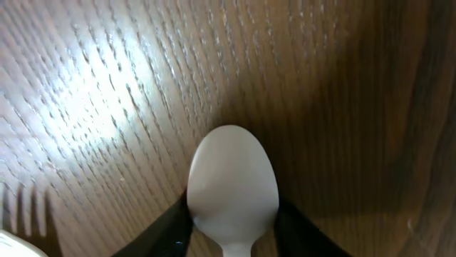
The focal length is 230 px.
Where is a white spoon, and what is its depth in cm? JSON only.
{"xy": [231, 189], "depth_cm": 8.0}
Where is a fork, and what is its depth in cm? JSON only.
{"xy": [46, 243], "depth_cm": 10.6}
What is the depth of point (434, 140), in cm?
8.2
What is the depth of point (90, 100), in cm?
7.6
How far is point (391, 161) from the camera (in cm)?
8.6
